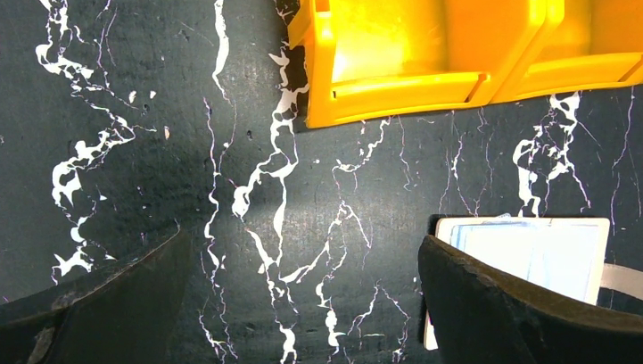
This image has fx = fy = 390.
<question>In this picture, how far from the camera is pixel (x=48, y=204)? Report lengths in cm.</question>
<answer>22.6 centimeters</answer>
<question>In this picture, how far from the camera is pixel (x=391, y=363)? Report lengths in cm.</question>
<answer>30.0 centimeters</answer>
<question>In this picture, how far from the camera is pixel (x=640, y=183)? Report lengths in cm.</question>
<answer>33.5 centimeters</answer>
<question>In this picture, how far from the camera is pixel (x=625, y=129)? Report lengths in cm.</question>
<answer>32.3 centimeters</answer>
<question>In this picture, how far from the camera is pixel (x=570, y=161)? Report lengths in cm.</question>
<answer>31.4 centimeters</answer>
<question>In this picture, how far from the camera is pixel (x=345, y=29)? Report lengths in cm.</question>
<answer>25.1 centimeters</answer>
